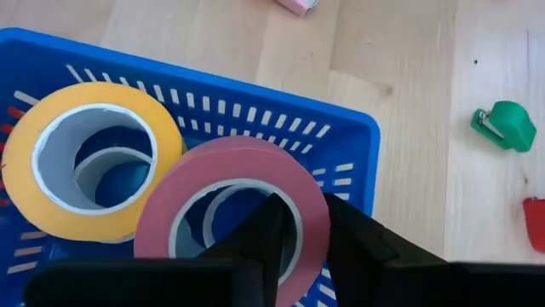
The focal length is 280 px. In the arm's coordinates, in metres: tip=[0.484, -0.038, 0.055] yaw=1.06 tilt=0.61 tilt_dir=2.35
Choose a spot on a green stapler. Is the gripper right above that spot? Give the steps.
Green stapler: pixel (507, 126)
Going straight down, the gripper lands at: (300, 204)
Offset right in the image ≈ 0.157 m
Offset up in the image ≈ 0.056 m
Image right, in the arm's axes = (cos(yaw), sin(yaw)) = (cos(1.06), sin(1.06)) = (0.489, 0.872)
Image up, in the arm's axes = (-sin(yaw), cos(yaw)) = (-0.872, 0.489)
Move = offset right × image right + offset up × image up = 0.157 × (0.489, 0.872) + 0.056 × (-0.872, 0.489) = (0.028, 0.164) m
Goal = tip + move = (0.484, -0.038) + (0.028, 0.164) = (0.512, 0.126) m
Distance to move = √(0.028² + 0.164²) = 0.166 m
Lined up (within 0.02 m)? 0.166 ≥ 0.02, so no
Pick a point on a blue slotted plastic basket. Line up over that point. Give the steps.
Blue slotted plastic basket: pixel (358, 140)
Going straight down, the gripper lands at: (300, 204)
Offset right in the image ≈ 0.030 m
Offset up in the image ≈ 0.030 m
Image right, in the arm's axes = (cos(yaw), sin(yaw)) = (cos(1.06), sin(1.06)) = (0.489, 0.872)
Image up, in the arm's axes = (-sin(yaw), cos(yaw)) = (-0.872, 0.489)
Move = offset right × image right + offset up × image up = 0.030 × (0.489, 0.872) + 0.030 × (-0.872, 0.489) = (-0.011, 0.041) m
Goal = tip + move = (0.484, -0.038) + (-0.011, 0.041) = (0.473, 0.003) m
Distance to move = √((-0.011)² + 0.041²) = 0.042 m
Already lined up (within 0.02 m)? 0.042 ≥ 0.02, so no
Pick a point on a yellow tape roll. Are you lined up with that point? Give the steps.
Yellow tape roll: pixel (89, 166)
Going straight down, the gripper lands at: (300, 204)
Offset right in the image ≈ -0.091 m
Offset up in the image ≈ 0.018 m
Image right, in the arm's axes = (cos(yaw), sin(yaw)) = (cos(1.06), sin(1.06)) = (0.489, 0.872)
Image up, in the arm's axes = (-sin(yaw), cos(yaw)) = (-0.872, 0.489)
Move = offset right × image right + offset up × image up = -0.091 × (0.489, 0.872) + 0.018 × (-0.872, 0.489) = (-0.060, -0.071) m
Goal = tip + move = (0.484, -0.038) + (-0.060, -0.071) = (0.424, -0.109) m
Distance to move = √((-0.060)² + (-0.071)²) = 0.093 m
Lined up (within 0.02 m)? 0.093 ≥ 0.02, so no
